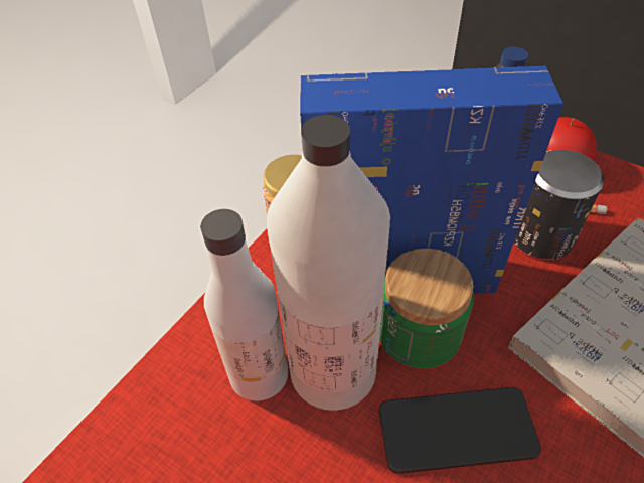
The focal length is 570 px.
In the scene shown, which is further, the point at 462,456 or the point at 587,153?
the point at 587,153

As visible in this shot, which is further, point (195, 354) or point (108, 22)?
point (108, 22)

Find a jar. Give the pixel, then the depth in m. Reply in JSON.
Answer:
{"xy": [425, 307], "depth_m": 0.518}

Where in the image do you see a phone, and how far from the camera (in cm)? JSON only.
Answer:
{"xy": [458, 430], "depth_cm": 53.5}

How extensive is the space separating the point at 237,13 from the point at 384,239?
2294 millimetres

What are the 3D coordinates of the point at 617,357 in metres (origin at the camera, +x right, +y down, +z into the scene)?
(0.287, 0.113, 0.559)

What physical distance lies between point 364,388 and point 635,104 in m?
0.702

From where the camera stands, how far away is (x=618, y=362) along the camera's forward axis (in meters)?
0.555

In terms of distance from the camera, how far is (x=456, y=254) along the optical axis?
585mm

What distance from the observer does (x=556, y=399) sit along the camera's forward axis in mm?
560

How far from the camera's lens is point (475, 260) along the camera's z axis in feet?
1.946

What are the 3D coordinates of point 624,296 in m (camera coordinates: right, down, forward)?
(0.318, 0.058, 0.603)

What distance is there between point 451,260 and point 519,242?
15.9 cm

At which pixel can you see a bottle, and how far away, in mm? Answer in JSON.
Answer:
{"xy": [329, 268], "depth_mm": 382}

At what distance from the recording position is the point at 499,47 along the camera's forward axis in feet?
3.283

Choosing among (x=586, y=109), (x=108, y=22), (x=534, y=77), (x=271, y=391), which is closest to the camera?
(x=534, y=77)

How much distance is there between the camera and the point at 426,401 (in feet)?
1.817

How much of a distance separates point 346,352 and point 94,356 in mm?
1122

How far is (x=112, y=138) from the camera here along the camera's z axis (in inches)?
76.46

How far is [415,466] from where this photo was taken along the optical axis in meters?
0.516
